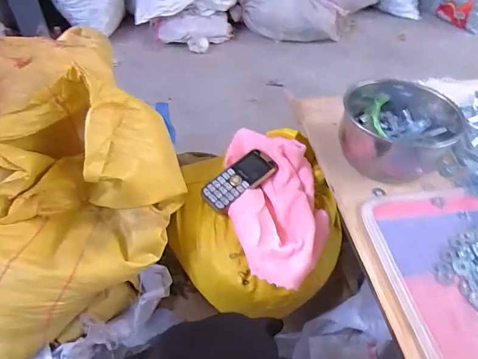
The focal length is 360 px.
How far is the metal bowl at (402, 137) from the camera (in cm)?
56.0
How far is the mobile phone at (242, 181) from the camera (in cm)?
57.9
